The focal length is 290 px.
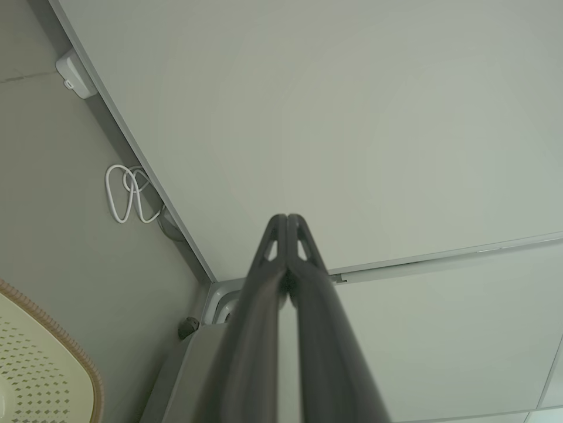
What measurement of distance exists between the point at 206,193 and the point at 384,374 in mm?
1063

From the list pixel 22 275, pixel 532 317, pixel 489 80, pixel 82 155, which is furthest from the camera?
pixel 532 317

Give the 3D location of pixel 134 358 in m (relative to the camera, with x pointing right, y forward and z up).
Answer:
(-0.343, 0.686, -0.344)

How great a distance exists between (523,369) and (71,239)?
1.65 meters

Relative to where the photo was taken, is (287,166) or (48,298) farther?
(287,166)

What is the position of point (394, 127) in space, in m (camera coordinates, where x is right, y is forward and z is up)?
(0.263, 0.643, 0.193)

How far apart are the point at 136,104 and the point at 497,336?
54.73 inches

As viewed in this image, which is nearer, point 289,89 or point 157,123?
point 289,89

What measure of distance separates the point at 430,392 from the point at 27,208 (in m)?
1.60

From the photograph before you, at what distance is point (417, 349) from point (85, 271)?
44.90 inches

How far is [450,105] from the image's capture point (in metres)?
0.60

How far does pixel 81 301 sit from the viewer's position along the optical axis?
0.59m

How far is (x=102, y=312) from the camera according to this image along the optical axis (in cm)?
63.1

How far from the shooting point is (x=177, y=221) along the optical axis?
2.781 feet

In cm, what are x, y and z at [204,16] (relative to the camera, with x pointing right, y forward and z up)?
(-15.0, 55.3, 38.4)

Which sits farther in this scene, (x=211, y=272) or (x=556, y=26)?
(x=211, y=272)

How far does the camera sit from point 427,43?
53.9cm

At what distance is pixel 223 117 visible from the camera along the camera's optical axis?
26.19 inches

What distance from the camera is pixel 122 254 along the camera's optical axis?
0.72 meters

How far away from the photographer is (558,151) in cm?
63.0

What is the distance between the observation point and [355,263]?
0.89 metres

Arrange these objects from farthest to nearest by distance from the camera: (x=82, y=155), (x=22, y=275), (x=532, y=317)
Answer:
(x=532, y=317)
(x=82, y=155)
(x=22, y=275)

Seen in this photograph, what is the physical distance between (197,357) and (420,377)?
3.391 feet
